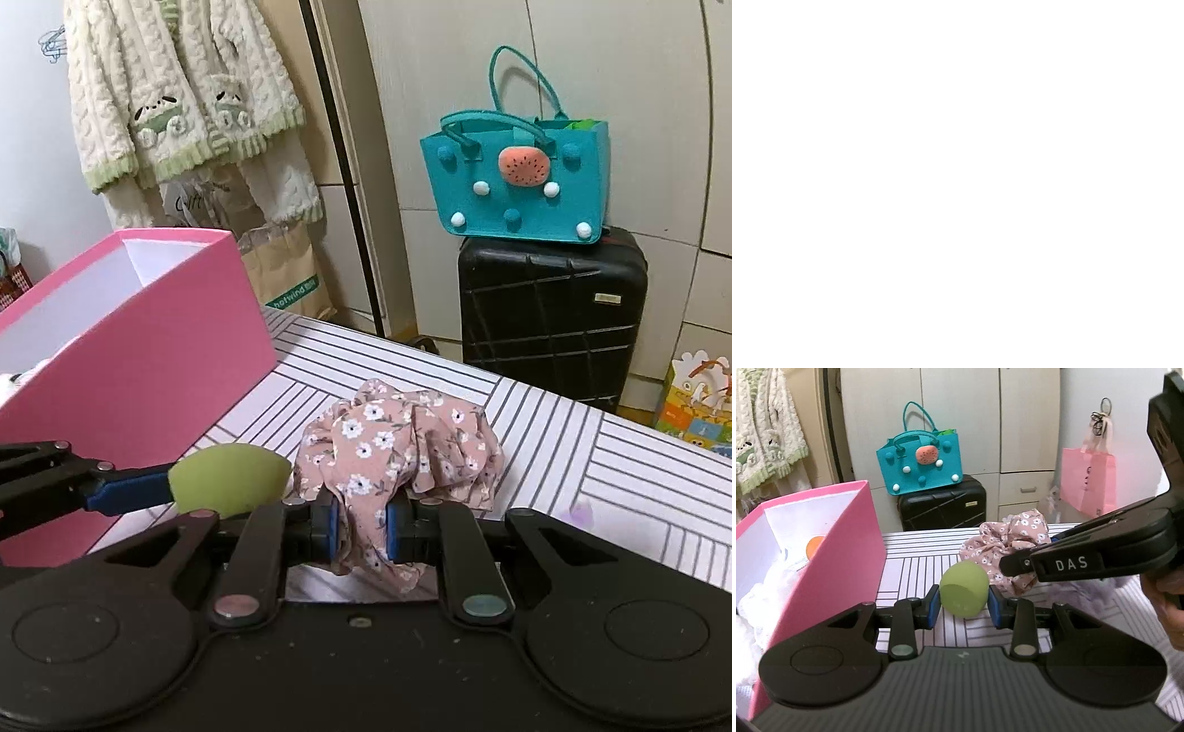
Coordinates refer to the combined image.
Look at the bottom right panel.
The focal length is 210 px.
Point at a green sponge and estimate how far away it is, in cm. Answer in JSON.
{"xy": [964, 592], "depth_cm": 13.8}
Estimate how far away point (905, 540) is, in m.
0.305
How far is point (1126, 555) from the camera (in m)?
0.068
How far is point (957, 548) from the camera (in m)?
0.287
